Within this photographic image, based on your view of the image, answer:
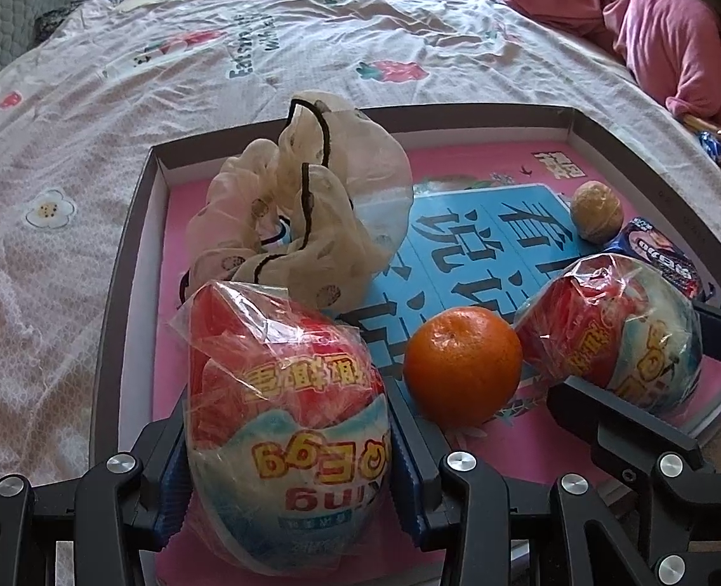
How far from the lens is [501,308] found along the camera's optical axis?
0.522 feet

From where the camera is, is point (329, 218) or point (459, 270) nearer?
point (329, 218)

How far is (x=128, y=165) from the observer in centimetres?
21.9

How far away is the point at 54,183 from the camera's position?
19.3 centimetres

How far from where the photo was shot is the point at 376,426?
0.09m

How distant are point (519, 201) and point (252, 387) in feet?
0.62

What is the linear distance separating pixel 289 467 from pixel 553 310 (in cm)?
9.6

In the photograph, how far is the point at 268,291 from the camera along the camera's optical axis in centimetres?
9.9

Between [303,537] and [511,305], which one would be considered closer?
[303,537]

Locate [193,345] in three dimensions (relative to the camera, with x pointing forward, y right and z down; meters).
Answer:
(0.085, -0.039, 0.012)

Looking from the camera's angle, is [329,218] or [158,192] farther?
[158,192]

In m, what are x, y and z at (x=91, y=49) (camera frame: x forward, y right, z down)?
(0.389, -0.377, -0.364)

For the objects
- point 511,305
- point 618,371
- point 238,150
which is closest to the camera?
point 618,371

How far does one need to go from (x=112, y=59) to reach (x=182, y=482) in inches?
19.93

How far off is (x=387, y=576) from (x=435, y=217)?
160 millimetres

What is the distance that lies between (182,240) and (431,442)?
15.2 centimetres

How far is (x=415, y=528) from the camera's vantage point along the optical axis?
0.07 meters

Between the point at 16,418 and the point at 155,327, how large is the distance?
0.260 feet

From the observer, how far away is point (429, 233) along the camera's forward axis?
7.38 inches

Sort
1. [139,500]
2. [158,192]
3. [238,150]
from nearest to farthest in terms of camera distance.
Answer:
1. [139,500]
2. [158,192]
3. [238,150]

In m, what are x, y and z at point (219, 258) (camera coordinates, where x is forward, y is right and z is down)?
(0.131, -0.049, -0.012)

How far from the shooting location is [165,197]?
194 millimetres

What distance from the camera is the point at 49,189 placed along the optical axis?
18.8 cm
